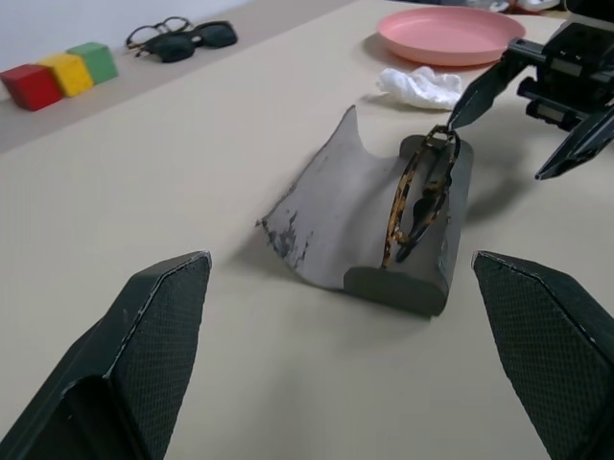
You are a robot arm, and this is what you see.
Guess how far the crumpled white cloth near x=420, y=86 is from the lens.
392 mm
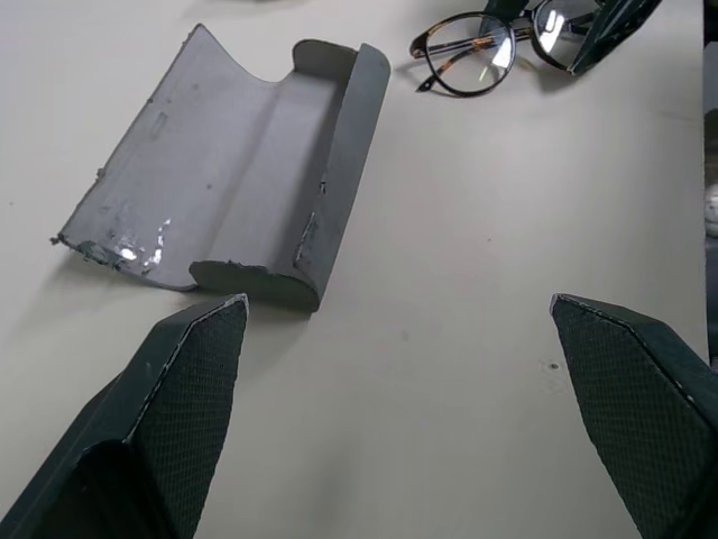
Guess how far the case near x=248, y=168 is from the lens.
251 mm
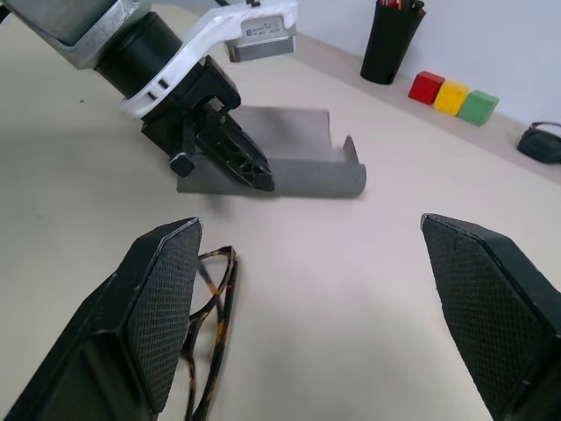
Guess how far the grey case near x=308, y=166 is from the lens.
278 mm
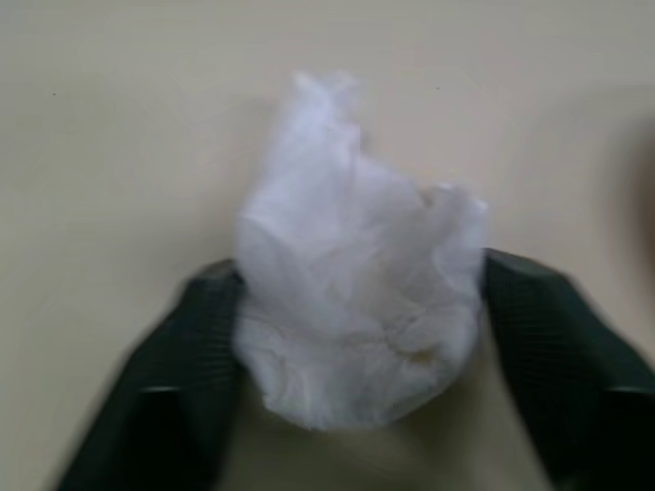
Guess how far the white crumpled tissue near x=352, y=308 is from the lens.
82 mm
